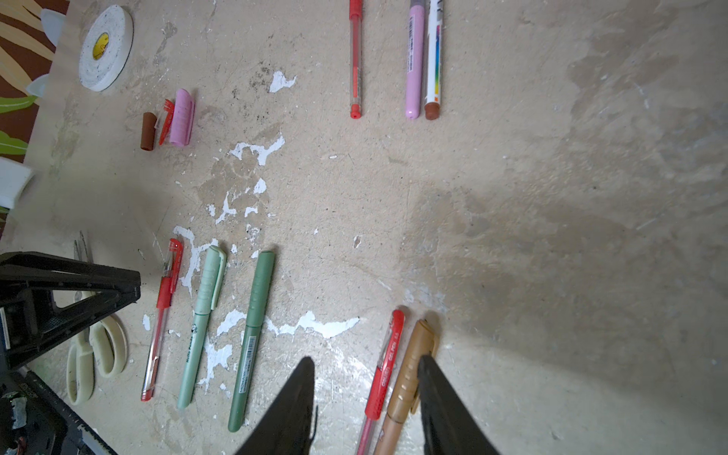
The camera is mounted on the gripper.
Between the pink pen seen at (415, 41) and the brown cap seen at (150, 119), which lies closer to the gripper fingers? pink pen
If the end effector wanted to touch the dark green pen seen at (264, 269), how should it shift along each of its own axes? Left by 79 millimetres, down by 37 millimetres and forward by 111 millimetres
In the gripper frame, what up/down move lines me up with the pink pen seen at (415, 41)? Up by 116 millimetres
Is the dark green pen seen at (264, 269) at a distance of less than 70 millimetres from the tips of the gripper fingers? No
